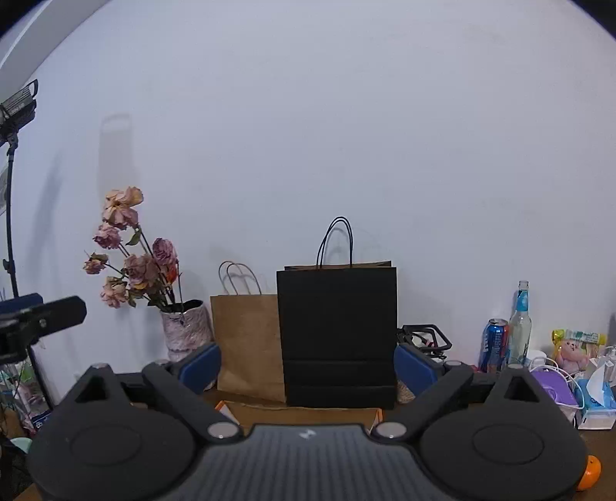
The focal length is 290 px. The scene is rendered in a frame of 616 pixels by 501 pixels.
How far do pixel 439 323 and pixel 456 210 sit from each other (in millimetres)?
278

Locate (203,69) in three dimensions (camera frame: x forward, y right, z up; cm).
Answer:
(64.7, -31.4, 62.4)

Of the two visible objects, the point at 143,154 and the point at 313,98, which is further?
the point at 143,154

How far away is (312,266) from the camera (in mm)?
678

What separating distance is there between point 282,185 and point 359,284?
12.07 inches

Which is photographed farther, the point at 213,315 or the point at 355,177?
the point at 213,315

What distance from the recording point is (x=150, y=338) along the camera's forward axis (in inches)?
33.47

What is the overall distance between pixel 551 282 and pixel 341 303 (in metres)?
0.583

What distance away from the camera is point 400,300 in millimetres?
661

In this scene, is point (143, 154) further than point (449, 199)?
Yes

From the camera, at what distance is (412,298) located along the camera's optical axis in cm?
65.5

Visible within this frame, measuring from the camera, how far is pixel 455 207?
23.33 inches

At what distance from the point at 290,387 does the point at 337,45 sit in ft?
2.885

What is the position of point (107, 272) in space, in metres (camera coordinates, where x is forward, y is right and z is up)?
(0.848, -0.727, 0.020)

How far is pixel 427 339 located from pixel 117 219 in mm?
688

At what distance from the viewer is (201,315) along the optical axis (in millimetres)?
711

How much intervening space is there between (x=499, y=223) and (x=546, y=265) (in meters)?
0.189

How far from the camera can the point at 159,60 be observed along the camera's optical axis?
66.5cm

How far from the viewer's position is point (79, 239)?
2.820 feet

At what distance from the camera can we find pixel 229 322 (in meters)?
0.711

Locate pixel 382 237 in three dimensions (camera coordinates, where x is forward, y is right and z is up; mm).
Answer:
(643, 170, 93)
